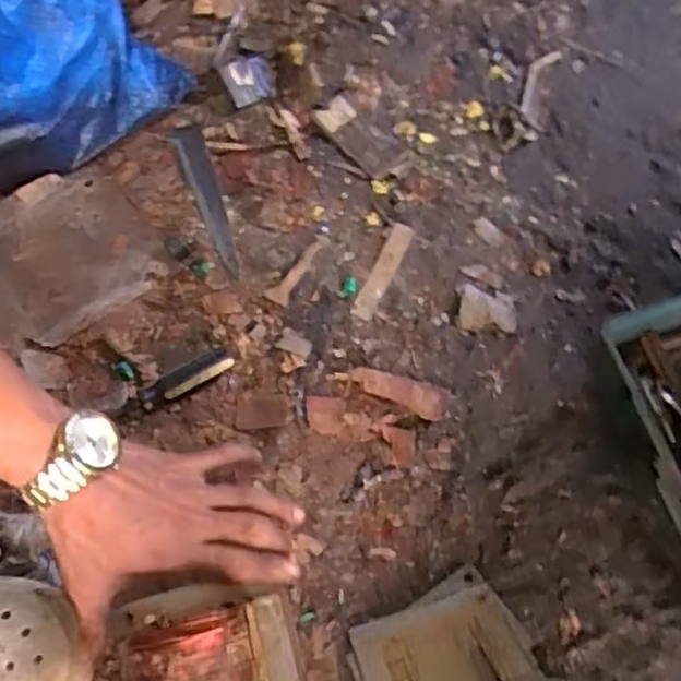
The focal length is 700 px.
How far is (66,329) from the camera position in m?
0.629

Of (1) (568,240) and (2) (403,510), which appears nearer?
(2) (403,510)

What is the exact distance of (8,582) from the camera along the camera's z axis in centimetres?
52.3

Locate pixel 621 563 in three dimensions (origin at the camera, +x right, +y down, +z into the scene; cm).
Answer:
(22.0, 17.5, 54.9)

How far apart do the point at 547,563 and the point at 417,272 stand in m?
0.279

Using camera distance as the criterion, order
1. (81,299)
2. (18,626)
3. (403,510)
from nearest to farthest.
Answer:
(18,626) < (403,510) < (81,299)

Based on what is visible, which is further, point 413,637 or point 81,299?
point 81,299

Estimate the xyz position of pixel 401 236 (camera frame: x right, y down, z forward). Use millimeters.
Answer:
(58, -100, 672)

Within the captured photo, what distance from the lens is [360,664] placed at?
1.694 feet

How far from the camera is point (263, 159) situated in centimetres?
71.4

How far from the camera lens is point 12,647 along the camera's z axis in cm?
49.3

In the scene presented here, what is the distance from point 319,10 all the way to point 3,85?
37.5 centimetres

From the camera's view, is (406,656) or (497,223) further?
(497,223)

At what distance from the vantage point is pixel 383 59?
76.3cm

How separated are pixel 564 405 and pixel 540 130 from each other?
297mm

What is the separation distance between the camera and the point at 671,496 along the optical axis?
502 millimetres

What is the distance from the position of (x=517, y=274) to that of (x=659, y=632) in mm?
325

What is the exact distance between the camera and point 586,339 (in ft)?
2.085

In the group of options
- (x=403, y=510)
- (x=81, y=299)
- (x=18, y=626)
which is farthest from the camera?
(x=81, y=299)

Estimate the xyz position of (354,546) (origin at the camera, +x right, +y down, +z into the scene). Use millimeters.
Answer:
(11, 168, 571)

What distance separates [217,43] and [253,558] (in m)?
0.572

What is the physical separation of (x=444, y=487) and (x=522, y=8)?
57.0 cm

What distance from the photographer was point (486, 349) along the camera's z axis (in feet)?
2.061
